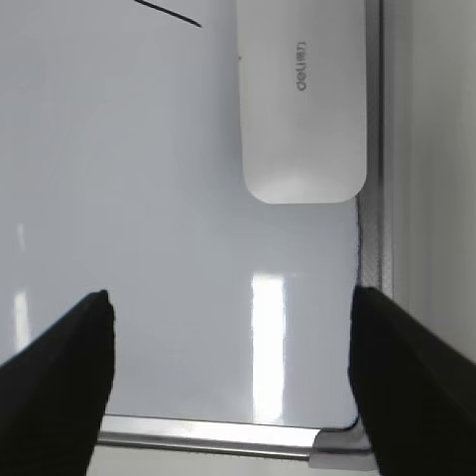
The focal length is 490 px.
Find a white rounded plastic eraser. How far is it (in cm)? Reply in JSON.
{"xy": [301, 47], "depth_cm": 25.7}
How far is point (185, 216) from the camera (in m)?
0.28
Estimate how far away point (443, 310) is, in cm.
27.3
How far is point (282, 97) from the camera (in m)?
0.26
